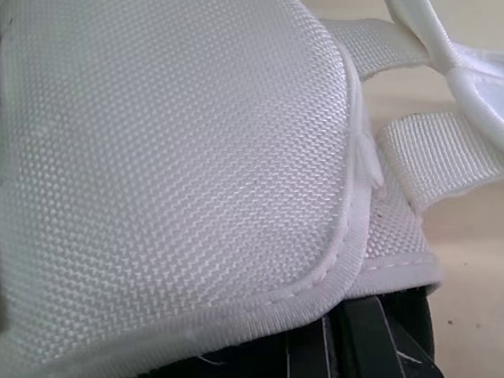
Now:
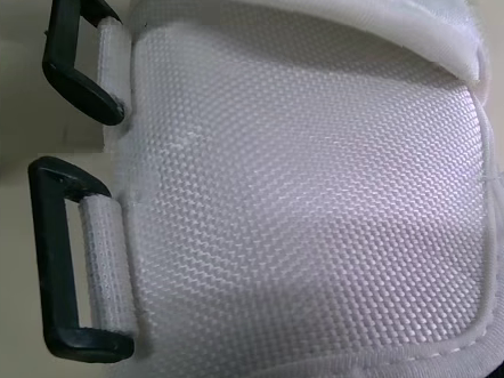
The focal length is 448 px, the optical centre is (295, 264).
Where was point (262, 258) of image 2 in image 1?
[110, 220]
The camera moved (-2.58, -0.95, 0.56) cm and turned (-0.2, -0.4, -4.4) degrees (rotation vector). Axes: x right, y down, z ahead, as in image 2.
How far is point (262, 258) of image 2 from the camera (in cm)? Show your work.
In image 1: (110, 220)
Lens distortion: small
With the camera's turn undone = (110, 220) rotated by (0.2, 0.4, 4.4) degrees = (118, 205)
Disparity in x = 118 - 262 = -144 px
Pixels from centre = 118 - 295 = -177 px
Depth = (focal length × move right - pixels from centre × move ahead) / disparity = (448 × (-2.58) - (-177) × 0.56) / (-144) = (-1155.84 - (-99.12)) / (-144) = -1056.72 / (-144) = 7.3 cm
